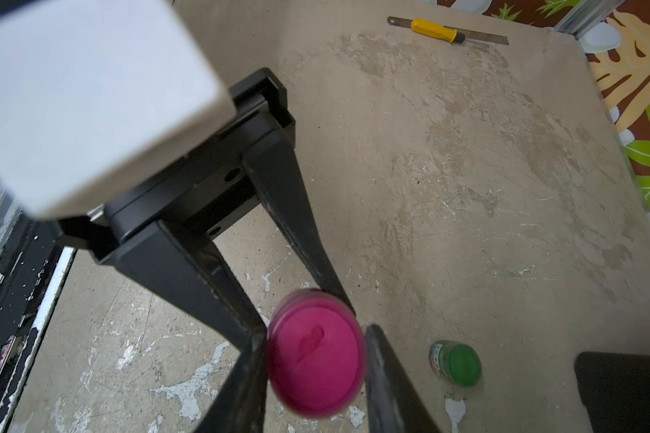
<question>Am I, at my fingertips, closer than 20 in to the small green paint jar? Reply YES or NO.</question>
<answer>YES.</answer>
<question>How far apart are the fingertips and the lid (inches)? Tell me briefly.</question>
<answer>The Euclidean distance from the gripper fingertips to the lid is 0.2 in.</answer>
